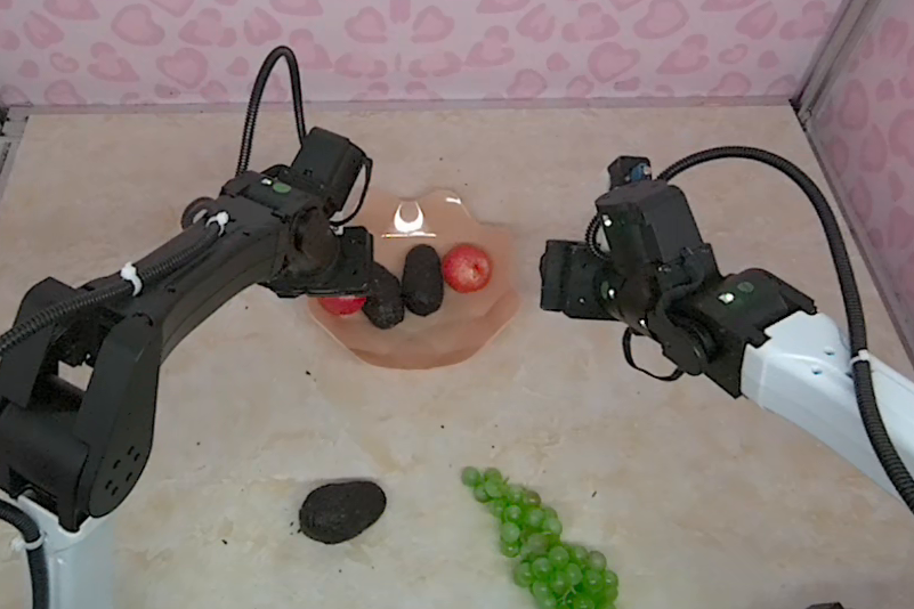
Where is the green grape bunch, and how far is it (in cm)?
(575, 584), 78.6 cm
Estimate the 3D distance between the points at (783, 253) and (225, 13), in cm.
78.3
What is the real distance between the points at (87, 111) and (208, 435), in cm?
55.4
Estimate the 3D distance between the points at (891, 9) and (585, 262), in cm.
64.2
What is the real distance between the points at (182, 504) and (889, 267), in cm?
92.2
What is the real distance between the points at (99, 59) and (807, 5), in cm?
97.0
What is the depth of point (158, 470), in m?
0.905
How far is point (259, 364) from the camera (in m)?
0.979
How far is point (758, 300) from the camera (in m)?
0.591
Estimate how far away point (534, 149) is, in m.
1.186
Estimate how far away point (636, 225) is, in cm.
64.7
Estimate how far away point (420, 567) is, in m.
0.836
